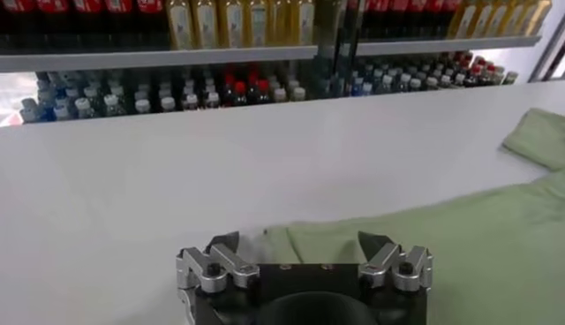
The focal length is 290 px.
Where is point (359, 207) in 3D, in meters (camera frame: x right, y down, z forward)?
(0.069, 0.035, 0.259)

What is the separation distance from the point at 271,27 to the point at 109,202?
770 millimetres

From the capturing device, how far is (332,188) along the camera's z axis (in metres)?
0.278

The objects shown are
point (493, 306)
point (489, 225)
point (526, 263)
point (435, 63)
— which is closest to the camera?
point (493, 306)

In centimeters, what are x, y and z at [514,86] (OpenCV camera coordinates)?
(41.6, -14.6, 51.8)

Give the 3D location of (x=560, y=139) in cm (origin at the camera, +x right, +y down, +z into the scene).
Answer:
(35.9, -3.5, 37.4)

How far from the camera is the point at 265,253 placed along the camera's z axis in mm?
215

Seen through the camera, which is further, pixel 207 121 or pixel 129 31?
pixel 129 31

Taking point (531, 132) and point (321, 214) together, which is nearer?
point (321, 214)

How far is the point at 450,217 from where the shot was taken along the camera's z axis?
0.253 metres

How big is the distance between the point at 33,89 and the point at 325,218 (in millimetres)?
1478

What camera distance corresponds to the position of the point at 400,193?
0.277m

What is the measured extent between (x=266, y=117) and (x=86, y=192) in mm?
214

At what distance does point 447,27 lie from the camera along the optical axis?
104.7 centimetres

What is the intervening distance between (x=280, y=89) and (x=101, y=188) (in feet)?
2.831

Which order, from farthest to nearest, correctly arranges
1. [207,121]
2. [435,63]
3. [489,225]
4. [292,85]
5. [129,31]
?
[435,63], [292,85], [129,31], [207,121], [489,225]

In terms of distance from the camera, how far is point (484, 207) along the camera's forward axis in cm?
26.5

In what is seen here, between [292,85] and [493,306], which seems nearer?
[493,306]

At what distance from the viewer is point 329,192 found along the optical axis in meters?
0.272

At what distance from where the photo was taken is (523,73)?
6.064 ft

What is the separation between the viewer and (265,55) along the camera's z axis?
87.1 cm

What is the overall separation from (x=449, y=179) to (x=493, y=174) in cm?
5.6

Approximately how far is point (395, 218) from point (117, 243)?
0.730 feet
